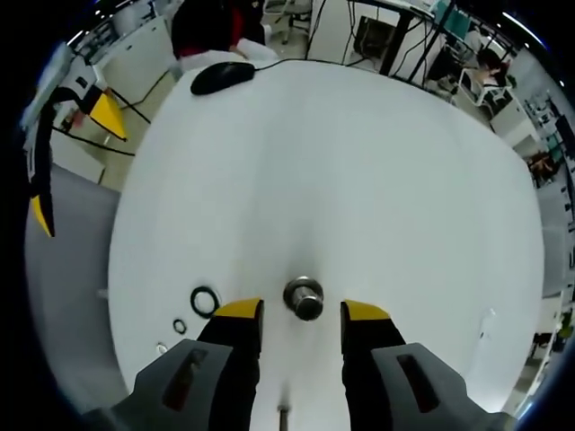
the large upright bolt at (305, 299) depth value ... 108mm
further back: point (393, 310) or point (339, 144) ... Point (339, 144)
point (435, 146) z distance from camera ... 222mm
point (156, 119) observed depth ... 226mm
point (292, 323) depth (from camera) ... 163mm
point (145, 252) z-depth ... 175mm
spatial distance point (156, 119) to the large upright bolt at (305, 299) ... 342mm
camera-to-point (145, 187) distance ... 195mm
